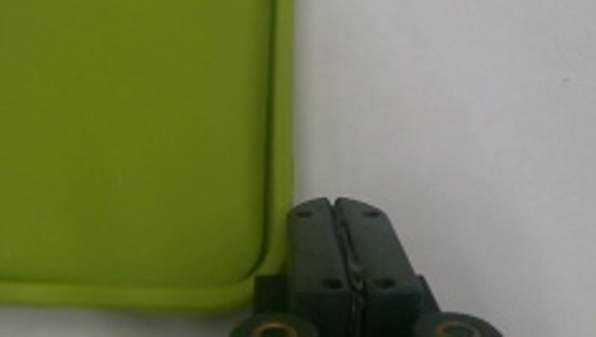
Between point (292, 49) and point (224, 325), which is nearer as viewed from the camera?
point (224, 325)

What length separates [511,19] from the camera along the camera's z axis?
154 mm

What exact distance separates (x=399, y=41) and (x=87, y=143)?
0.081 m

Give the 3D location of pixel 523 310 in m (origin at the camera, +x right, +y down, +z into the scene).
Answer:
(0.049, 0.031, 0.119)

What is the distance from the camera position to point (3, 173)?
0.334 ft

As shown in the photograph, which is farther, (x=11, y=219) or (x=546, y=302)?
(x=546, y=302)

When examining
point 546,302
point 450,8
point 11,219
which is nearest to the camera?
point 11,219

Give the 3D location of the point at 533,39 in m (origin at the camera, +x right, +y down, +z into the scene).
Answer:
(0.063, -0.035, 0.153)

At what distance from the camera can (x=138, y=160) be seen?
0.350 feet

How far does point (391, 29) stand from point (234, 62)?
0.046m

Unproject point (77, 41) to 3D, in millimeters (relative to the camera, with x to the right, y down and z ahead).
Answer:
(-47, -27, 117)

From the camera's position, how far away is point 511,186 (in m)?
0.132

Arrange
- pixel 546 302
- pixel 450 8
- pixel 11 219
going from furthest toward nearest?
pixel 450 8, pixel 546 302, pixel 11 219

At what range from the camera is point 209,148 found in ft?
0.362

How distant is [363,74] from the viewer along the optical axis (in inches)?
5.42

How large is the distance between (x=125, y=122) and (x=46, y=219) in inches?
0.95

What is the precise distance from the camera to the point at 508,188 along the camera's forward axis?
132 mm

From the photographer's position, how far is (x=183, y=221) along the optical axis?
103 millimetres

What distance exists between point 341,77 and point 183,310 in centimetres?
6.9

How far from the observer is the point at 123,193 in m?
0.104

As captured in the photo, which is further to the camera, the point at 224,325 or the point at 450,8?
the point at 450,8

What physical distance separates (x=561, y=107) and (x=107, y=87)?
0.111 meters

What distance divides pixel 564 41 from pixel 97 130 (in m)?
0.124
